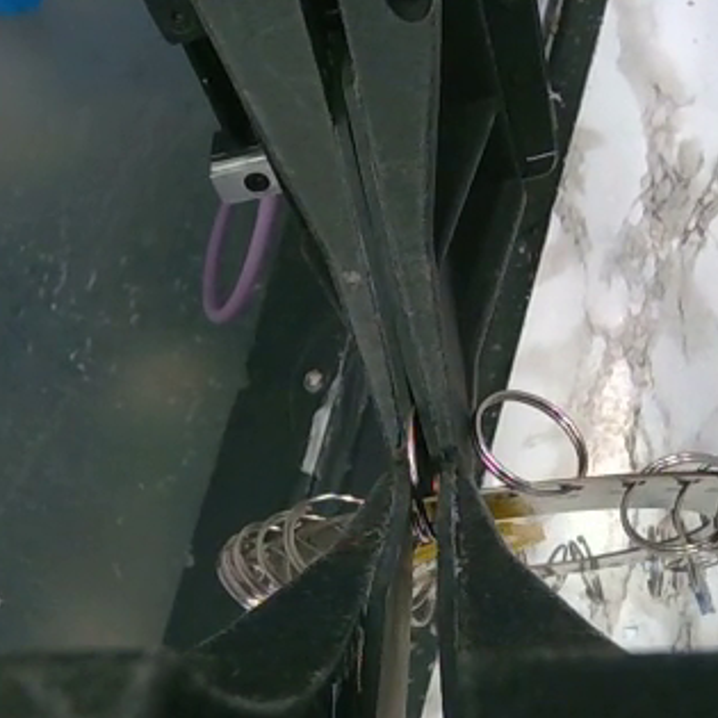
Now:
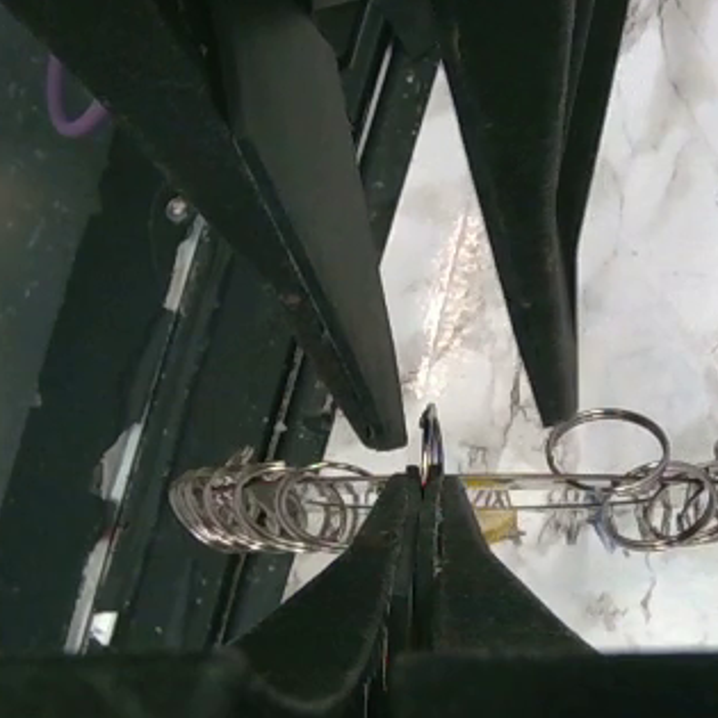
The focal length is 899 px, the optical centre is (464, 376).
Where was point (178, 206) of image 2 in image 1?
[314, 377]
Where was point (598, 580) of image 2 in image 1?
out of view
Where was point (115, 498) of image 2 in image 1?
hidden
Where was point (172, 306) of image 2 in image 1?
[308, 470]
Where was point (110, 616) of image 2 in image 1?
out of view
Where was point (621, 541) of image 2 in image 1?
out of view
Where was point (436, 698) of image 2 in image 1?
on the gripper
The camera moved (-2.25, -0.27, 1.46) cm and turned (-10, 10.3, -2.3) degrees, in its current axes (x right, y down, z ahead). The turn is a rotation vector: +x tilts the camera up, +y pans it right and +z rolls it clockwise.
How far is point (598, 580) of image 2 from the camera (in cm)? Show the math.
Match in image 1: out of view, so can't triangulate
Estimated depth ≈ 38.7 cm
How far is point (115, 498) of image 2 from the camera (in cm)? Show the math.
Match in image 1: hidden, so can't triangulate
Estimated depth ≈ 43.0 cm
